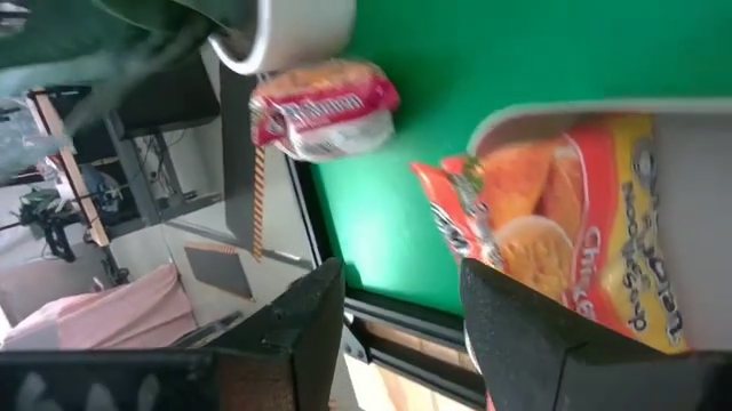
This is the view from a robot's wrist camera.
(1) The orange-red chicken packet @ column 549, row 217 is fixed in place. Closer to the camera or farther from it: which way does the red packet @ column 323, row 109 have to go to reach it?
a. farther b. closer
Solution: b. closer
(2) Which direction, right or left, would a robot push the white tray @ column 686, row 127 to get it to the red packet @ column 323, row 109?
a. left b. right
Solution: a. left
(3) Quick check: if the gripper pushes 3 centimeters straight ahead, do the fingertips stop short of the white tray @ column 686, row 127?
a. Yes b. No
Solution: a. Yes
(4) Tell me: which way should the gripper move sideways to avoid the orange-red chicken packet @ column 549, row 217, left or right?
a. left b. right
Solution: a. left
